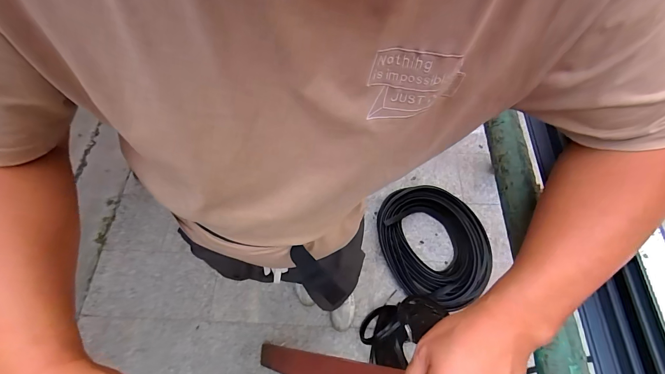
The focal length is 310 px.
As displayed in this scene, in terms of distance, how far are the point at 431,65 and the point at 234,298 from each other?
1.47m

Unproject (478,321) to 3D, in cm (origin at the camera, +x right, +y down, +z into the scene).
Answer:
(14.1, 13.0, 30.1)

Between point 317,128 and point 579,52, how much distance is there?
21.9cm

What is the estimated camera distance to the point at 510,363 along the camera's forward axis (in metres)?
0.29

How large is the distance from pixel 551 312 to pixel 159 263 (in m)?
1.63

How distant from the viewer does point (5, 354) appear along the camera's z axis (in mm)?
261

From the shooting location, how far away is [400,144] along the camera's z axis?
32.2 centimetres

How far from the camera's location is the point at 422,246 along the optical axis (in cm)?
147.9

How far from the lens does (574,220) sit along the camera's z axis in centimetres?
30.2

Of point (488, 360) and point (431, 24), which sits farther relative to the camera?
point (488, 360)

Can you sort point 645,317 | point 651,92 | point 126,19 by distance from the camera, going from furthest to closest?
point 645,317 → point 651,92 → point 126,19

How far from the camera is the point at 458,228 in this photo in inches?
58.97

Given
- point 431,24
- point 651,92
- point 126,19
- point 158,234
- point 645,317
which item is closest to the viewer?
point 126,19

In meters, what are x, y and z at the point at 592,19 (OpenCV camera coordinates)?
(0.187, -0.121, 0.225)

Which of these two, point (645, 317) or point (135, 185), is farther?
point (135, 185)

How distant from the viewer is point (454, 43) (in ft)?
0.77

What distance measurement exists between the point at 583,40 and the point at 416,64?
12.8cm

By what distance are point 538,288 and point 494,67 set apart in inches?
7.96

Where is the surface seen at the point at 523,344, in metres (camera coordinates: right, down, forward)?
(0.183, 0.151, 0.300)

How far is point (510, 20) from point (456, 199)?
4.741 feet

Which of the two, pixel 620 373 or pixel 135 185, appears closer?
pixel 620 373

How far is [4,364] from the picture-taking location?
10.25 inches

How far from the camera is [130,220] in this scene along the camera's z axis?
5.173 feet
